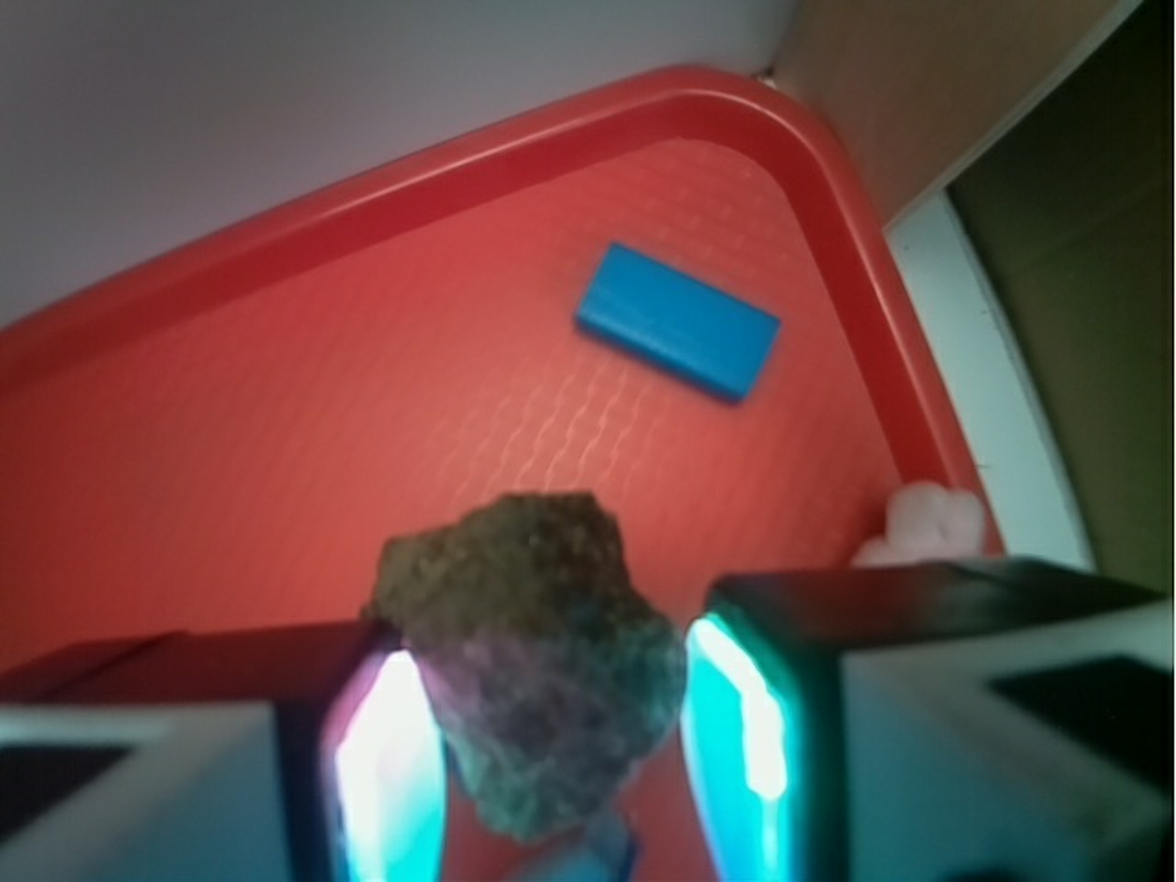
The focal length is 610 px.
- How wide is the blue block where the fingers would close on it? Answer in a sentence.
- The blue block is roughly 3.1 cm across.
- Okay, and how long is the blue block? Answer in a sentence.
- The span of the blue block along its longest direction is 6.3 cm.
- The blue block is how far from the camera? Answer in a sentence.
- The blue block is at a depth of 20.1 cm.
